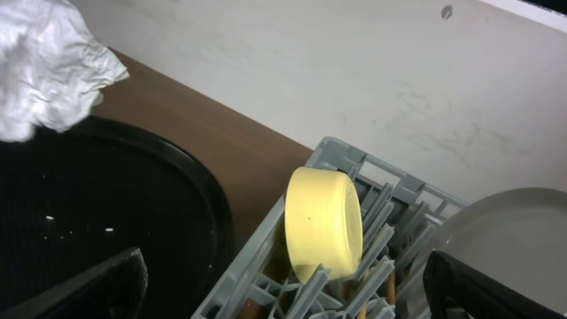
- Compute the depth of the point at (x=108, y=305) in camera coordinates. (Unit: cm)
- 7.8 cm or so.
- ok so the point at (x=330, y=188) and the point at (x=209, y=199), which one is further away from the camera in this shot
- The point at (x=209, y=199) is further away.
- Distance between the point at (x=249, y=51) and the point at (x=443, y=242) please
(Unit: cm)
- About 50.7 cm, straight-line.
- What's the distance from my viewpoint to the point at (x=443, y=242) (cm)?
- 34.1 cm, roughly.
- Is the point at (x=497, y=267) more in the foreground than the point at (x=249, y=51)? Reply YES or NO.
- YES.
